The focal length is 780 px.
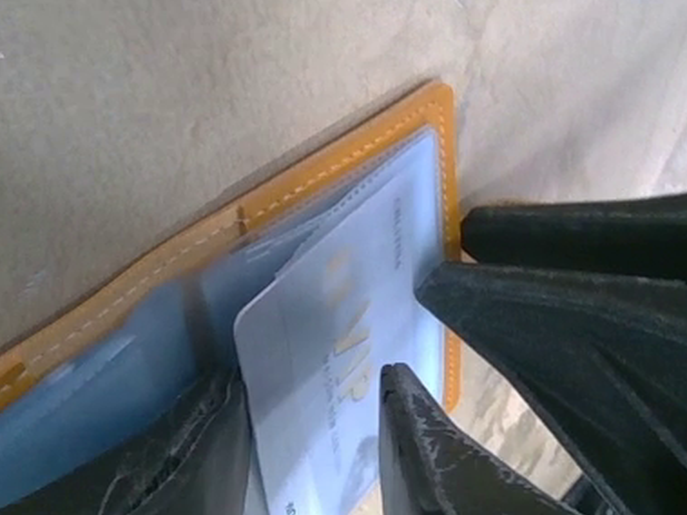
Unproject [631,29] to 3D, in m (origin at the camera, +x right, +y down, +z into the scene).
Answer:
(0.084, -0.066, 0.224)

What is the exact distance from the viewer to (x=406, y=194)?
16.4 centimetres

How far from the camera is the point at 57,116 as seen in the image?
4.21 inches

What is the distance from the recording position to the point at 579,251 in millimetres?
177

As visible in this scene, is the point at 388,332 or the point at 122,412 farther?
the point at 388,332

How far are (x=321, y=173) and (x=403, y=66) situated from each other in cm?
3.1

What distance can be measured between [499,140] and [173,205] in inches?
3.81

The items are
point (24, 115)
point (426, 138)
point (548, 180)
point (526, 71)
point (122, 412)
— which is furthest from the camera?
point (548, 180)

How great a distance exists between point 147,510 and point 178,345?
0.188 ft

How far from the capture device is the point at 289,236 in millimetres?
143

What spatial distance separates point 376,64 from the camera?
0.492ft

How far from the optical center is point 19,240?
0.361ft

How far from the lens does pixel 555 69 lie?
20.1 cm

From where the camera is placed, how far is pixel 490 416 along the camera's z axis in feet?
0.853

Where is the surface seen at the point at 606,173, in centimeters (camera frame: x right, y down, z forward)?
(8.6, -2.7, 25.2)

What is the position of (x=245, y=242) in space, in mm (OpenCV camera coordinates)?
(-17, -3, 138)

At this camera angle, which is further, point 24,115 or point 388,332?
point 388,332

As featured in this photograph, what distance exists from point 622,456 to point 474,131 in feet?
0.264

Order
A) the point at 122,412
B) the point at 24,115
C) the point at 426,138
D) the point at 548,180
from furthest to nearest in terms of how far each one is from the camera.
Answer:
the point at 548,180 → the point at 426,138 → the point at 122,412 → the point at 24,115

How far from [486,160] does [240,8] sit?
90 millimetres

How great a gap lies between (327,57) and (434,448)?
7.4cm

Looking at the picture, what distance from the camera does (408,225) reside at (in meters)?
0.168

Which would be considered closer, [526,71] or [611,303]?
[611,303]
